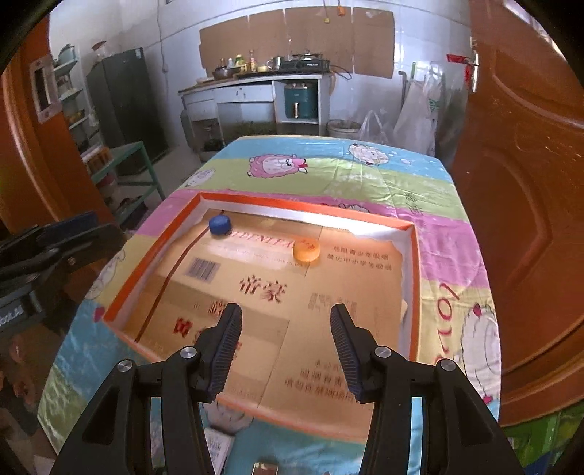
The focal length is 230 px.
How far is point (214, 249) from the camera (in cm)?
26.5
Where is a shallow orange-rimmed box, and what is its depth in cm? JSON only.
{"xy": [153, 252], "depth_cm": 24.8}
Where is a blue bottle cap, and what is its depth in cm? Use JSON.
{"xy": [219, 224], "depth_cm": 28.4}
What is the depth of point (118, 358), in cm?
17.7
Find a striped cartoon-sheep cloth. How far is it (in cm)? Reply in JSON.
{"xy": [365, 183], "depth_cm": 35.3}
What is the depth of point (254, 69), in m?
1.534
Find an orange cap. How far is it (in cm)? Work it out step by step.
Pixel: (306, 249)
Edge pixels: (292, 250), (319, 250)
Size in pixels = 319 − 292 = 27 px
Physical size ≈ 2.9 cm
Distance = focal length × physical size / size in pixels = 230 × 2.9 / 27 = 24.7 cm
